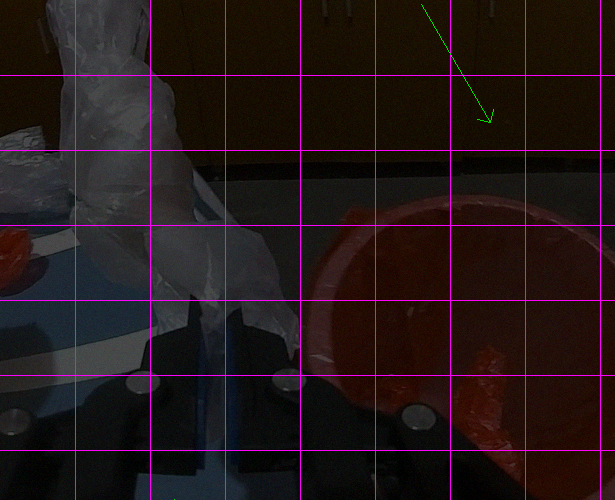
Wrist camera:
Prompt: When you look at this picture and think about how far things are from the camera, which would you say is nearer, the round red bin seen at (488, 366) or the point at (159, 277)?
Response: point at (159, 277)

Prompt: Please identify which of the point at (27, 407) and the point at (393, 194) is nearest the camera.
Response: point at (27, 407)

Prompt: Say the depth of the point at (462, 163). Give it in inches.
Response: 49.6

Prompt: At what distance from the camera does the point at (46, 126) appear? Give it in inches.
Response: 41.9

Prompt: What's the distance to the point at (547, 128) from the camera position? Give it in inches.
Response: 43.1

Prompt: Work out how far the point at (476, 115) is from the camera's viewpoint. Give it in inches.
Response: 42.3

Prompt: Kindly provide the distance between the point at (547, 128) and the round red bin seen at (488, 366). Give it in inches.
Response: 40.3

